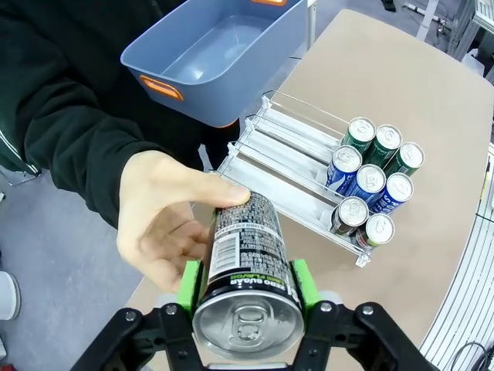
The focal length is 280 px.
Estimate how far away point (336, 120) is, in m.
0.638
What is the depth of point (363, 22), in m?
0.754
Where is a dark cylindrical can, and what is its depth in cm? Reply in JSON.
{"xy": [350, 214], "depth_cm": 43.8}
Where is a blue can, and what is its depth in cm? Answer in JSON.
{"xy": [343, 166], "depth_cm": 45.2}
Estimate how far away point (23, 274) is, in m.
1.529
